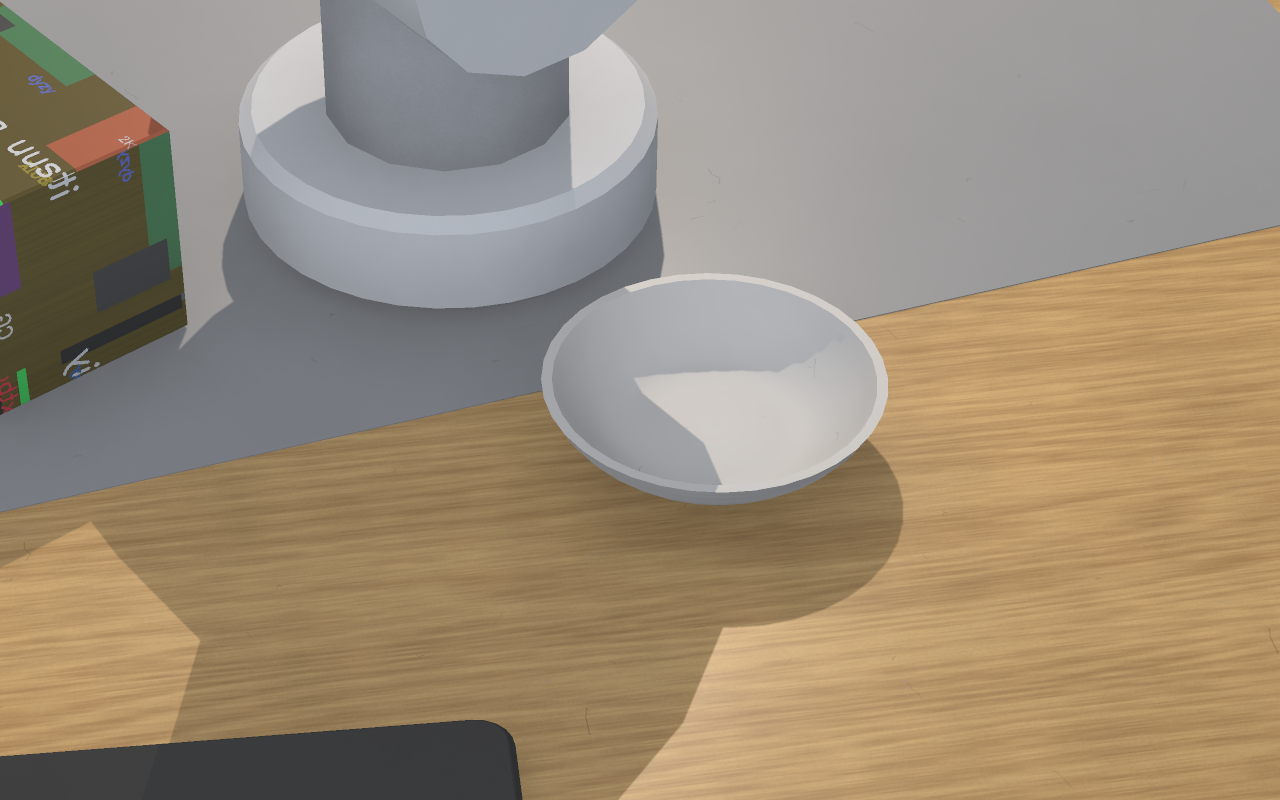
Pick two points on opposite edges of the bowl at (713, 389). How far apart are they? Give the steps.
Real span ≈ 9.6 cm
Opposite edges: (542, 389), (887, 389)
Span in the image = 887 − 542 = 345 px
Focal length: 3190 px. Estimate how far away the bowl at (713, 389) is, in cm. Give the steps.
Distance = focal length × real span / span in the image = 3190 × 9.6 / 345 = 88.8 cm
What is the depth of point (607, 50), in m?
1.00
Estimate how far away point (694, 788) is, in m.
0.80
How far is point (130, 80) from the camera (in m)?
1.04
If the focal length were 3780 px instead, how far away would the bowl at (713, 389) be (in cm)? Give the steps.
Distance = focal length × real span / span in the image = 3780 × 9.6 / 345 = 105.2 cm
